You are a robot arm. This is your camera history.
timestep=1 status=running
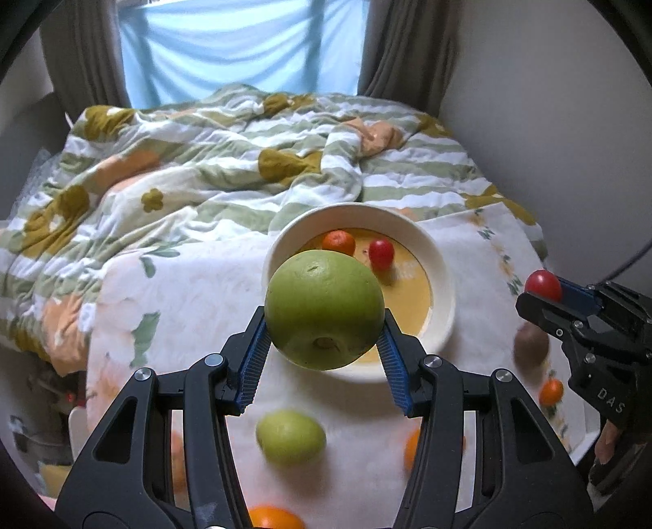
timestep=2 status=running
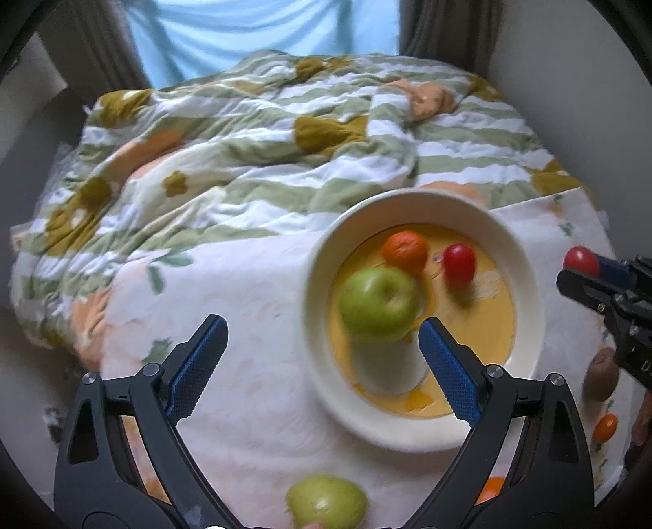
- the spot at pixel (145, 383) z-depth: 5.7 cm.
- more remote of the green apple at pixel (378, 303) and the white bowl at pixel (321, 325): The white bowl.
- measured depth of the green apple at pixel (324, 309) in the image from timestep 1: 8.6 cm.
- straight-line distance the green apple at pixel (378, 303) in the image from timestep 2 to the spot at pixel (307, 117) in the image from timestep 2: 51.3 cm.
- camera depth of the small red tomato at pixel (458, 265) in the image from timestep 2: 17.1 cm.
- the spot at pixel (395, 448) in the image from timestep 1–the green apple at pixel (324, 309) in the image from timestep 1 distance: 19.5 cm.
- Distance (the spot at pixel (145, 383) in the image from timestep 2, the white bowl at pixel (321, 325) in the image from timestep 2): 12.9 cm.
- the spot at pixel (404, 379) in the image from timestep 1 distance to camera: 7.1 cm.
